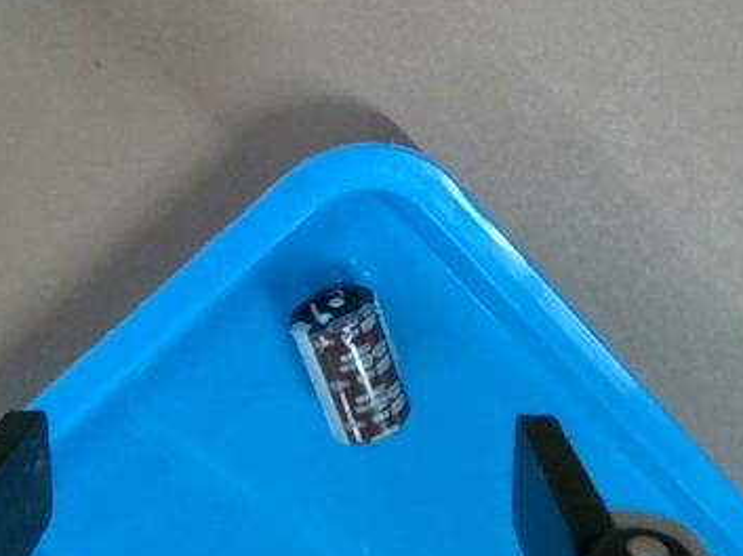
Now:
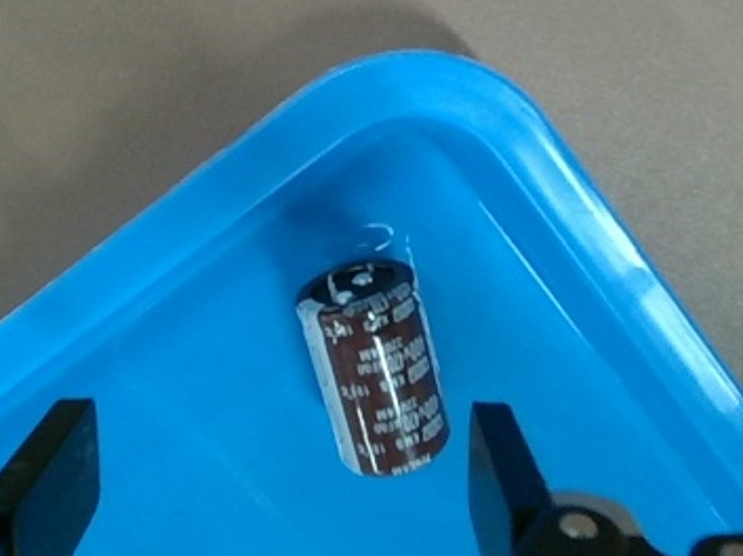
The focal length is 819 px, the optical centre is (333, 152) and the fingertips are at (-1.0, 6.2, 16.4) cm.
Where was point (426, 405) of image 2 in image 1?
[391, 389]
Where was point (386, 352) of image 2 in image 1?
[359, 355]
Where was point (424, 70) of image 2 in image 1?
[368, 156]
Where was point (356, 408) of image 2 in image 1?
[341, 397]
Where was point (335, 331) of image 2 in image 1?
[321, 344]
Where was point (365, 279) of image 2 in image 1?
[338, 301]
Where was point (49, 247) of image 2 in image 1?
[96, 303]
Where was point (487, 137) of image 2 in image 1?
[417, 198]
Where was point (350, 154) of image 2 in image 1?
[319, 212]
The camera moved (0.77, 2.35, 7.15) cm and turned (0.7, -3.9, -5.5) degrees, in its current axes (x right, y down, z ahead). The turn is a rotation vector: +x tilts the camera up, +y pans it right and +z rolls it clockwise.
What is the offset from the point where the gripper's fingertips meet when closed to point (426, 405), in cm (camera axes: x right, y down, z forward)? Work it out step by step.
Same point in image 1: (391, 389)
Lens distortion: small
Without the rotation = (391, 389) rotated by (-0.7, 3.9, 5.5) degrees = (424, 409)
Disparity in y = 409 − 405 = 4 px, too small to triangulate
Depth by eye ≈ 19.8 cm
Right of the camera = (x − centre x) × depth / focal length = (426 − 333) × 19.8 / 819 = 2.2 cm
Down from the camera = (y − centre y) × depth / focal length = (405 − 152) × 19.8 / 819 = 6.1 cm
Offset = (right, down, depth) − fingertips = (2.2, 6.1, 19.8) − (-1.0, 6.2, 16.4) = (3.2, -0.1, 3.4) cm
Between the fingers? no
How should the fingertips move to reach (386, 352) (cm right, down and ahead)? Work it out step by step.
Same point in image 1: (359, 355)
Lens distortion: small
Without the rotation = (359, 355) rotated by (-0.7, 3.9, 5.5) degrees = (395, 371)
Disparity in y = 371 − 352 = 19 px
Pixels from centre = 371 − 152 = 219 px
Depth = (focal length × move down − pixels from centre × move ahead) / disparity = (819 × 2.35 − 219 × 7.15) / 19 = (1924.65 − 1565.85) / 19 = 358.8 / 19 = 18.9 cm
Right of the camera = (x − centre x) × depth / focal length = (386 − 333) × 18.9 / 819 = 1.2 cm
Down from the camera = (y − centre y) × depth / focal length = (352 − 152) × 18.9 / 819 = 4.6 cm
Offset = (right, down, depth) − fingertips = (1.2, 4.6, 18.9) − (-1.0, 6.2, 16.4) = (2.2, -1.6, 2.5) cm
Between the fingers? no
